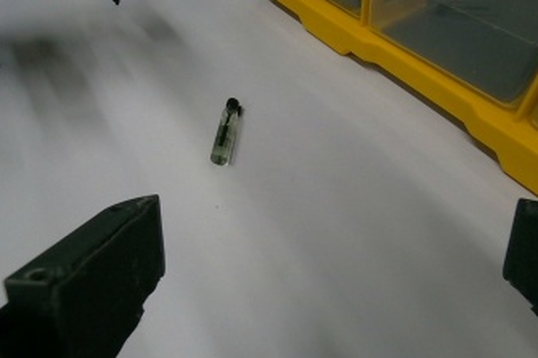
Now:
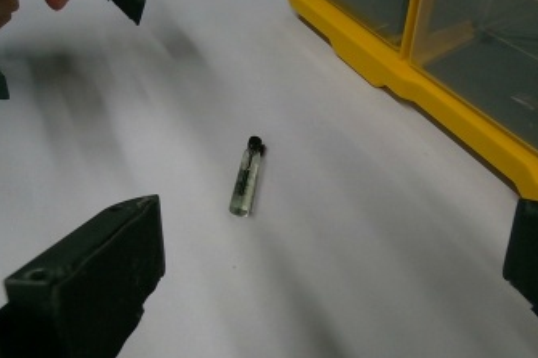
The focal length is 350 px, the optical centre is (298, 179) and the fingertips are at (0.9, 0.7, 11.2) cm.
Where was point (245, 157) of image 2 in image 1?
[223, 116]
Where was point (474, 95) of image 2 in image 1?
[426, 50]
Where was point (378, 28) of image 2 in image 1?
[341, 1]
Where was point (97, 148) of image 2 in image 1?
[83, 120]
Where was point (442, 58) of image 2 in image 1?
[399, 23]
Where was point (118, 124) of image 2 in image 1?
[102, 99]
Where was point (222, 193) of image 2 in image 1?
[203, 146]
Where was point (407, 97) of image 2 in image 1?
[369, 59]
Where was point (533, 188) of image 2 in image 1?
[479, 124]
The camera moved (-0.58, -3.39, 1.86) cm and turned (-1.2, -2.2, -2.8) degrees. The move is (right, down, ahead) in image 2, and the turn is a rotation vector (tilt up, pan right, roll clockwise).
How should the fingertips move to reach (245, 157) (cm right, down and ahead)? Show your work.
Match in image 1: (223, 116)
Lens distortion: small
Without the rotation = (223, 116) rotated by (1.2, 2.2, 2.8) degrees = (240, 106)
Parallax in y = 106 - 157 = -51 px
Pixels from centre = 106 - 179 = -73 px
Depth = (focal length * move down - pixels from centre * move ahead) / parallax = (350 * (-3.39) - (-73) * 1.86) / (-51) = (-1186.5 - (-135.78)) / (-51) = -1050.72 / (-51) = 20.6 cm
Right of the camera = (x - centre x) * depth / focal length = (245 - 298) * 20.6 / 350 = -3.1 cm
Down from the camera = (y - centre y) * depth / focal length = (157 - 179) * 20.6 / 350 = -1.3 cm
Offset = (right, down, depth) - fingertips = (-3.1, -1.3, 20.6) - (0.9, 0.7, 11.2) = (-4.0, -2.0, 9.4) cm
Between the fingers? no
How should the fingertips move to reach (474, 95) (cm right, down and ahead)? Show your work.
Match in image 1: (426, 50)
Lens distortion: small
Without the rotation = (426, 50) rotated by (1.2, 2.2, 2.8) degrees = (449, 46)
Parallax in y = 46 - 95 = -49 px
Pixels from centre = 46 - 179 = -133 px
Depth = (focal length * move down - pixels from centre * move ahead) / parallax = (350 * (-3.39) - (-133) * 1.86) / (-49) = (-1186.5 - (-247.38)) / (-49) = -939.12 / (-49) = 19.2 cm
Right of the camera = (x - centre x) * depth / focal length = (474 - 298) * 19.2 / 350 = 9.7 cm
Down from the camera = (y - centre y) * depth / focal length = (95 - 179) * 19.2 / 350 = -4.6 cm
Offset = (right, down, depth) - fingertips = (9.7, -4.6, 19.2) - (0.9, 0.7, 11.2) = (8.8, -5.3, 8.0) cm
Between the fingers? no
